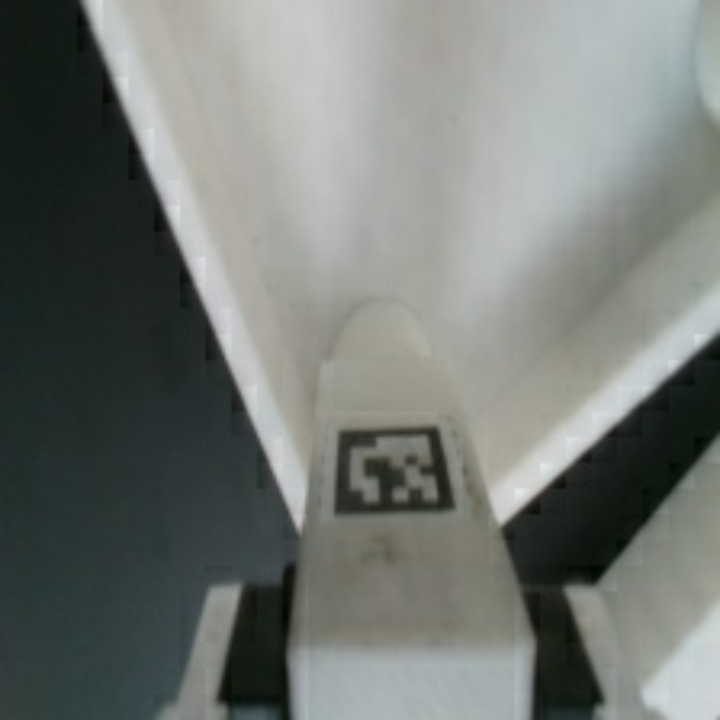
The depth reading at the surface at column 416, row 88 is 14.0cm.
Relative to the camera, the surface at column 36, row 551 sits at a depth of 16.6cm.
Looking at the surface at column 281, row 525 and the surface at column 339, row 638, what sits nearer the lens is the surface at column 339, row 638.
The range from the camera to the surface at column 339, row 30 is 13.7cm.
